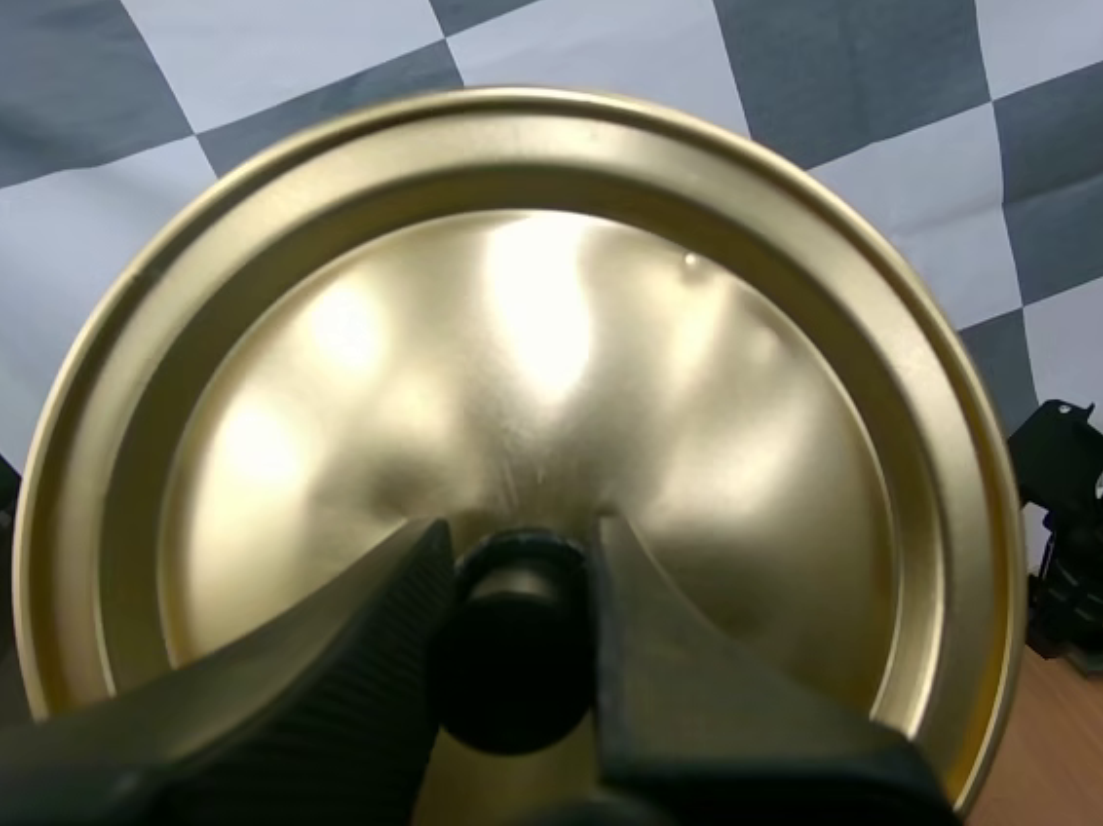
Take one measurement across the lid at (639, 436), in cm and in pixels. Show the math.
Actual span ≈ 17.9 cm
Opposite edges: (59, 378), (1009, 474)
Apparent span = √((1009 - 59)² + (474 - 378)²) = 955 px
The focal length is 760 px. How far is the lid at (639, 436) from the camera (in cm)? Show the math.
Distance from the camera = focal length · actual span / apparent span = 760 · 17.9 / 955 = 14.2 cm
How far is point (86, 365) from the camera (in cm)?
14.0
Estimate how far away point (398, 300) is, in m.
0.151
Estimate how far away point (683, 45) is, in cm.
47.1
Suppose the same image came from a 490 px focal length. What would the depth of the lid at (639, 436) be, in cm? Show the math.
Distance from the camera = focal length · actual span / apparent span = 490 · 17.9 / 955 = 9.2 cm
